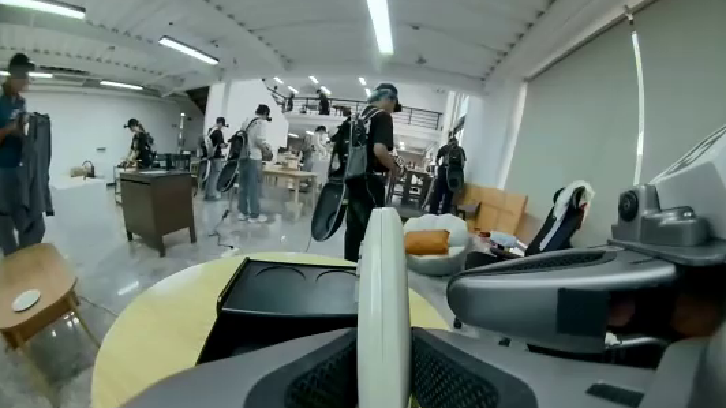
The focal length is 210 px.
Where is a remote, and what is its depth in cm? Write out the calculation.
Pixel: (384, 319)
Endpoints: (358, 327), (410, 327)
Span in the image = 410 - 358 = 52 px
Actual span ~ 2.1 cm
Distance = focal length * actual span / span in the image = 210 * 2.1 / 52 = 8.5 cm
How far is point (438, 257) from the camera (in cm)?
219.6
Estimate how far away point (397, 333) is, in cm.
7.6
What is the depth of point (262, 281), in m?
0.303
